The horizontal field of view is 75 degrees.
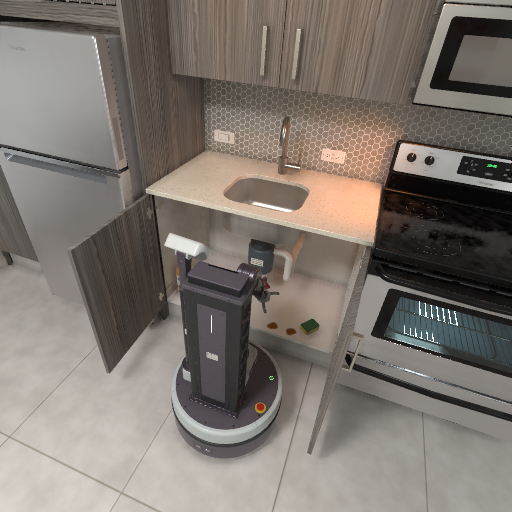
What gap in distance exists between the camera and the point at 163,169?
66.62 inches

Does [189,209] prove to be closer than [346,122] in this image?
No

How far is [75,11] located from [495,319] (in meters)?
1.972

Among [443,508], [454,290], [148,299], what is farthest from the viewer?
[148,299]

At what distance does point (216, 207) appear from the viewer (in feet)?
4.920

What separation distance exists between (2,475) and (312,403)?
4.589ft

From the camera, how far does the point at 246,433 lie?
1.369 m

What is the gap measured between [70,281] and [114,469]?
108.1cm

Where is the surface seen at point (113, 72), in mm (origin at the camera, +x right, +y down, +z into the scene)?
(-540, -695, 1265)

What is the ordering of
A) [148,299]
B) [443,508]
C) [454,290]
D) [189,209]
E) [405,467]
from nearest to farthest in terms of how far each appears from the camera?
[454,290] → [443,508] → [405,467] → [148,299] → [189,209]

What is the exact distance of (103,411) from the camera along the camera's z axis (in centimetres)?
163.1

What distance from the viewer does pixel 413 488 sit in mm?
1446

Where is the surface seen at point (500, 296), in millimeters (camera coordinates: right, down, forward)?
(888, 147, 1212)

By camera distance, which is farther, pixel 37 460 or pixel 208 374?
pixel 37 460

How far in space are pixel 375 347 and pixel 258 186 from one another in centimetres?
101.9

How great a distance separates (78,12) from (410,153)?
1.509m

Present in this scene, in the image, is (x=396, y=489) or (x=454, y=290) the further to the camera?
(x=396, y=489)

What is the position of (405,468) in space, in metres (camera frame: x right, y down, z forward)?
(0.676, 0.961, 1.510)

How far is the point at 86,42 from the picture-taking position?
115.8cm

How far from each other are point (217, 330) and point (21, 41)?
1292 millimetres

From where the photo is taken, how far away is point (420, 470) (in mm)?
1507

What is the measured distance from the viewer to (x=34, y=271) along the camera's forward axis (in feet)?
7.967

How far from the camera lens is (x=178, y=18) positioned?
1416 mm
